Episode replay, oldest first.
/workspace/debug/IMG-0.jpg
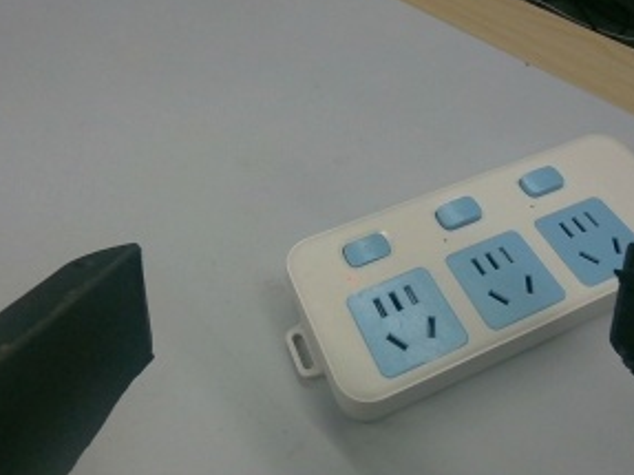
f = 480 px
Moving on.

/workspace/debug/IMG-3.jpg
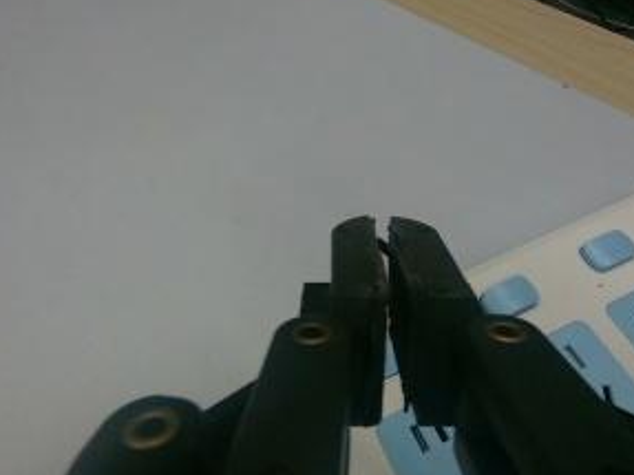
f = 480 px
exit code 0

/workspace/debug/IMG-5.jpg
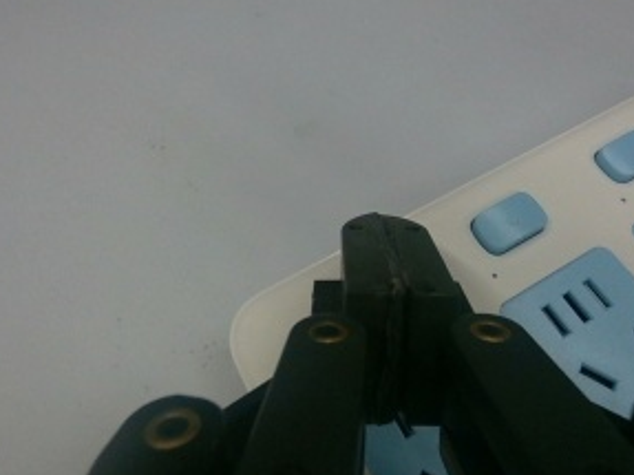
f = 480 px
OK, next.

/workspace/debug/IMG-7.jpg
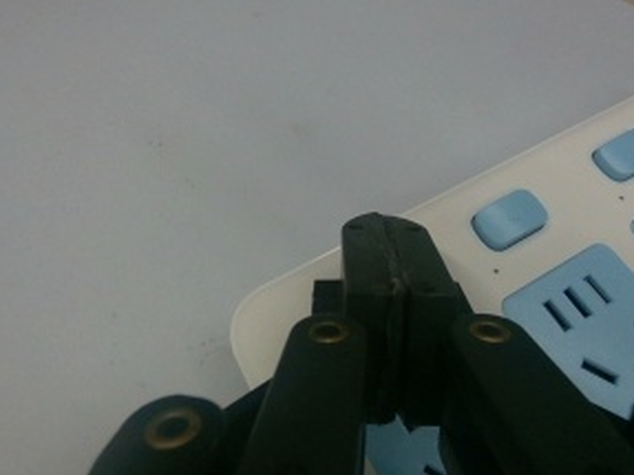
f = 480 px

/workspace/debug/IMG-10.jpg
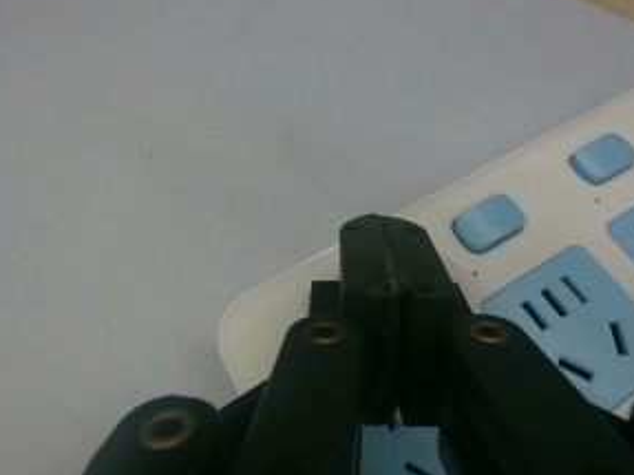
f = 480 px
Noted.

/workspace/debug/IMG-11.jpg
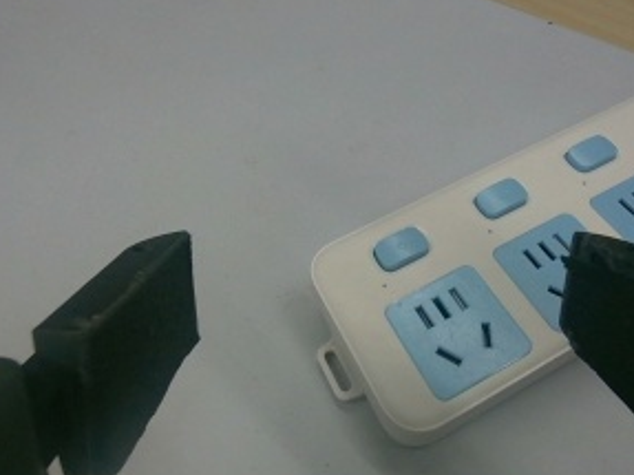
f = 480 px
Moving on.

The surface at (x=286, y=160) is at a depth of 231 mm.
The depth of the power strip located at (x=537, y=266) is 153 mm.
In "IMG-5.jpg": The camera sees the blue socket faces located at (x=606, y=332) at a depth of 104 mm.
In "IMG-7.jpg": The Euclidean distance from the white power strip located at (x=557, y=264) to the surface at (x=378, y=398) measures 62 mm.
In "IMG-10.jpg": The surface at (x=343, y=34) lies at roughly 200 mm from the camera.
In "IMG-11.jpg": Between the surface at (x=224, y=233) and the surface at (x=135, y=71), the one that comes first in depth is the surface at (x=224, y=233).
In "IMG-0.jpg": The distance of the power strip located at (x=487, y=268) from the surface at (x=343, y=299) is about 56 mm.
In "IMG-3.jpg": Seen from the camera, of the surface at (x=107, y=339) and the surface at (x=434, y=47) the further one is the surface at (x=434, y=47).
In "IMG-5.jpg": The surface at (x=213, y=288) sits 145 mm from the camera.
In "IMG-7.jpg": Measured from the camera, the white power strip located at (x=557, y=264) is 112 mm away.
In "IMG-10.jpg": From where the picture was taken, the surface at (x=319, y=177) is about 166 mm away.
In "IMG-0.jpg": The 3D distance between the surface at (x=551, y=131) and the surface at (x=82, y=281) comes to 257 mm.
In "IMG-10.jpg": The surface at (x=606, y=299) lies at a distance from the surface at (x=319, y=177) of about 94 mm.
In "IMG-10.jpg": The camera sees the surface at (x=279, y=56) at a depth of 194 mm.
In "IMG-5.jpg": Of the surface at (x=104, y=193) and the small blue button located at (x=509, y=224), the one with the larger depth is the surface at (x=104, y=193).
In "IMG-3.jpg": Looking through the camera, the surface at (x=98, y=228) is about 225 mm away.
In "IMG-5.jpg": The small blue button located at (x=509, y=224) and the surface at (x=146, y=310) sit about 104 mm from each other.
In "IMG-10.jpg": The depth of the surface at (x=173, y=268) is 151 mm.
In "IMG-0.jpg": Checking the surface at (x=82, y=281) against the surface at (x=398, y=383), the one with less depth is the surface at (x=82, y=281).
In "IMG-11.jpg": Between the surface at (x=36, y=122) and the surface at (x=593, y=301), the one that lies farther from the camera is the surface at (x=36, y=122).
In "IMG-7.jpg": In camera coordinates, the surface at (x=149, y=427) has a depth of 58 mm.
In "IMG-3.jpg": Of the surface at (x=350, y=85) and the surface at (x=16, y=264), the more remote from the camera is the surface at (x=350, y=85).
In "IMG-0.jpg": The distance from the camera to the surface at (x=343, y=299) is 177 mm.
